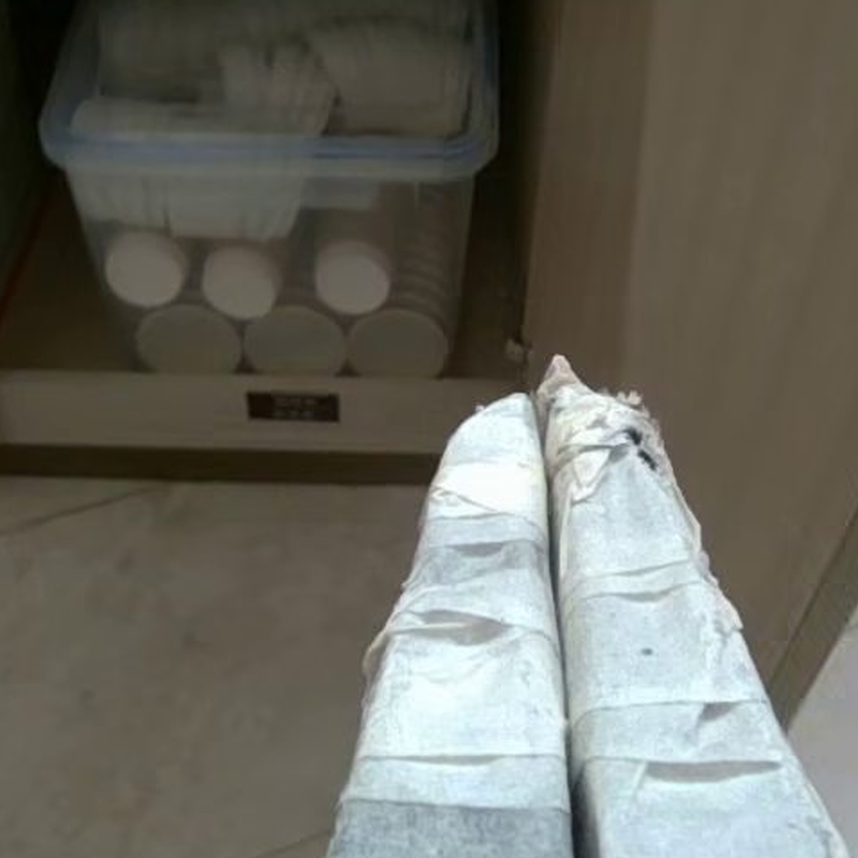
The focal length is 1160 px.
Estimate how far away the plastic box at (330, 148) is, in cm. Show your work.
Physical size ≈ 29.7 cm
Edge pixels: (43, 143), (492, 151)
Apparent size = √((492 - 43)² + (151 - 143)²) = 449 px
Depth = focal length · physical size / apparent size = 1160 · 29.7 / 449 = 76.7 cm
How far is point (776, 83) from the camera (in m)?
0.372
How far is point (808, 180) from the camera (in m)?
0.359
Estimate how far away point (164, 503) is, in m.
0.959
